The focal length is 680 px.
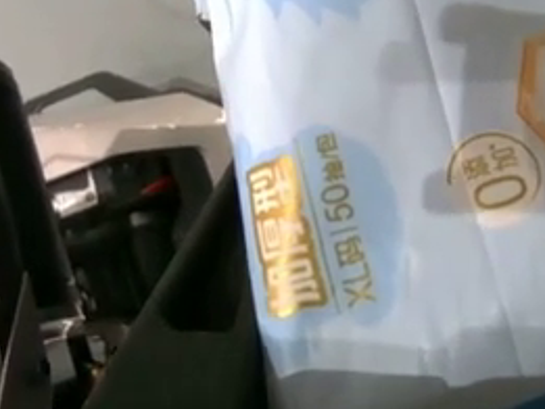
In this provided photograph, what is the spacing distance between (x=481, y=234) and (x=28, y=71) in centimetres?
122.9

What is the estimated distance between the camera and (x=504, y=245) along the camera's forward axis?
7.7 cm

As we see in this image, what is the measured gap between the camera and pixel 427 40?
7.9 centimetres

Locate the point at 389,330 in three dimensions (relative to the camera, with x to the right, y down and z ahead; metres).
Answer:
(0.014, 0.015, 0.080)

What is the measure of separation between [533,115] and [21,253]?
35.8 centimetres

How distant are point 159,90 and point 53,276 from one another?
2.560 feet

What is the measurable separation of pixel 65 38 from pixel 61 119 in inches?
7.71

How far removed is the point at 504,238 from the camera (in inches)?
3.03

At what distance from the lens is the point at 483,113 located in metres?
0.08

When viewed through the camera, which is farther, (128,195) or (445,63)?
(128,195)

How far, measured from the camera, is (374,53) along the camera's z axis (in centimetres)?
8.0

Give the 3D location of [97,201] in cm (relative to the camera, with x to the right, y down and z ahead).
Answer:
(-23.5, -0.6, 100.3)

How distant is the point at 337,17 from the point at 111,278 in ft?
3.12

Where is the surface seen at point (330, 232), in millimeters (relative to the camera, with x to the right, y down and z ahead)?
(7, 3, 82)

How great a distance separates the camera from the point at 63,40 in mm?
1185

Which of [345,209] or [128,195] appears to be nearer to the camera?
[345,209]

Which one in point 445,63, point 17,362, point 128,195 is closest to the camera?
point 445,63

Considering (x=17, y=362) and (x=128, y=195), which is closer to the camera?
(x=17, y=362)

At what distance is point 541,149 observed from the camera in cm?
7.6

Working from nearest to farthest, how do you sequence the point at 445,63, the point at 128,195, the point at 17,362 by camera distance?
the point at 445,63, the point at 17,362, the point at 128,195

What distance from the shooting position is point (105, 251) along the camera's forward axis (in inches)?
39.22

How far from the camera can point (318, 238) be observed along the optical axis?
0.08 m
